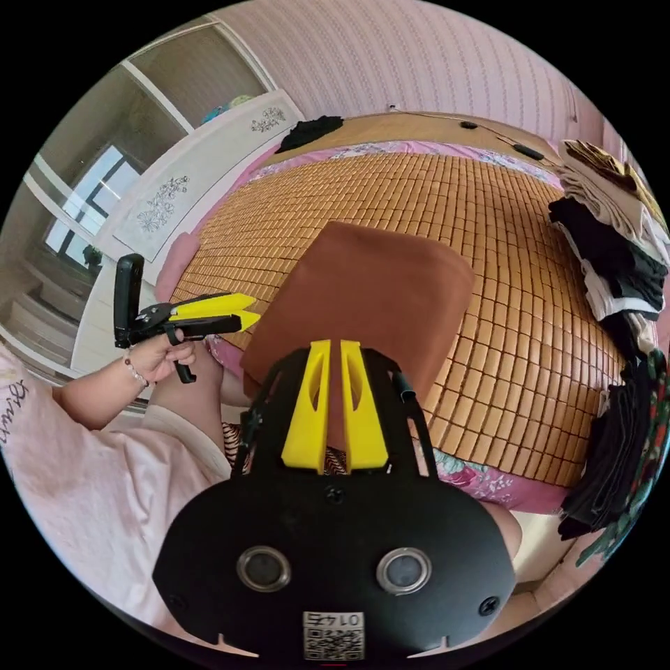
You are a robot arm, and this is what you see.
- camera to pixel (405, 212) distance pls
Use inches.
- 14.1 inches
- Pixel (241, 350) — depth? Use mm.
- 396 millimetres
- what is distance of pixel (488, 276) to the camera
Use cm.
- 25.2 centimetres
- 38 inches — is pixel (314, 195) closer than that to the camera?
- yes
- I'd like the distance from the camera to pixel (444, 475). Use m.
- 0.201 metres
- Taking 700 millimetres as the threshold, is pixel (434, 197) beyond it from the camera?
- no
